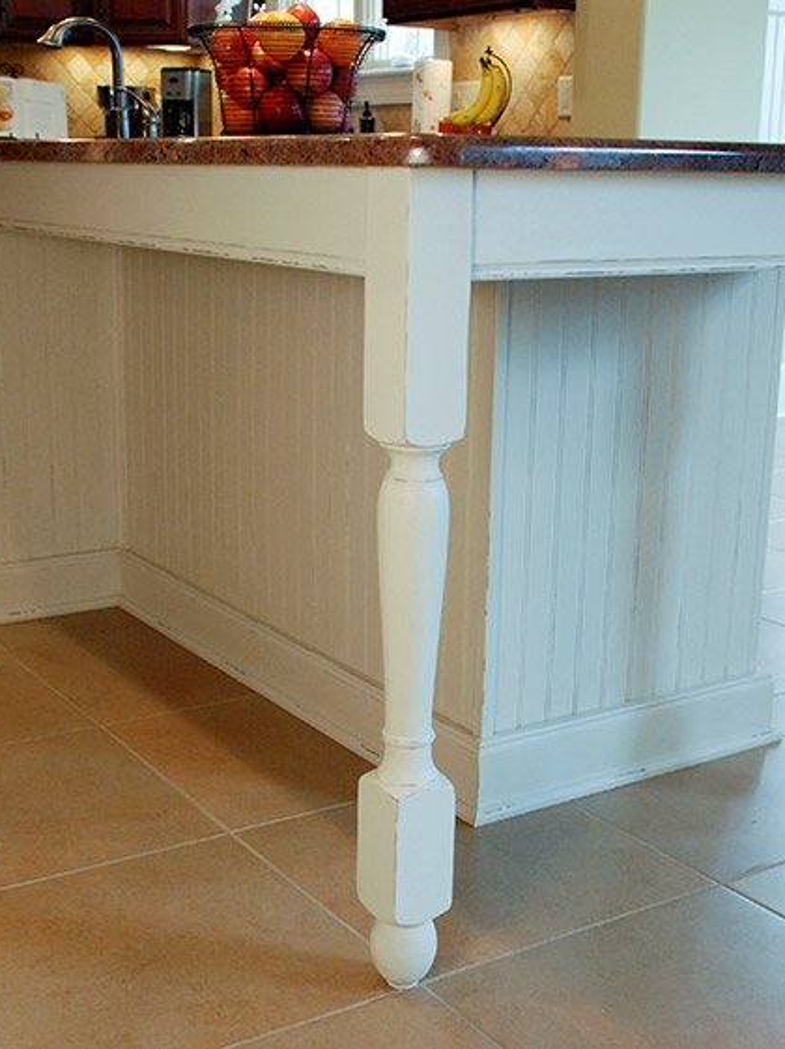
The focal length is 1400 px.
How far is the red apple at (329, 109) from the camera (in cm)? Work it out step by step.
Edges: (327, 90), (327, 133)
Real size ≈ 6.7 cm
Size in the image = 133 − 90 = 43 px
Distance from the camera = focal length × real size ÷ size in the image = 1400 × 6.7 ÷ 43 = 218.1 cm
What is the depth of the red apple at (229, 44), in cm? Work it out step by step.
Edges: (229, 25), (229, 69)
Real size ≈ 6.7 cm
Size in the image = 69 − 25 = 44 px
Distance from the camera = focal length × real size ÷ size in the image = 1400 × 6.7 ÷ 44 = 213.2 cm
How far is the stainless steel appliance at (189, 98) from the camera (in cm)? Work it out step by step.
Edges: (186, 67), (186, 136)
Real size ≈ 18.0 cm
Size in the image = 136 − 67 = 69 px
Distance from the camera = focal length × real size ÷ size in the image = 1400 × 18.0 ÷ 69 = 365.2 cm
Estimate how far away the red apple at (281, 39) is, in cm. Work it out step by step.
Edges: (253, 34), (305, 34)
Real size ≈ 7.9 cm
Size in the image = 305 − 253 = 52 px
Distance from the camera = focal length × real size ÷ size in the image = 1400 × 7.9 ÷ 52 = 212.7 cm
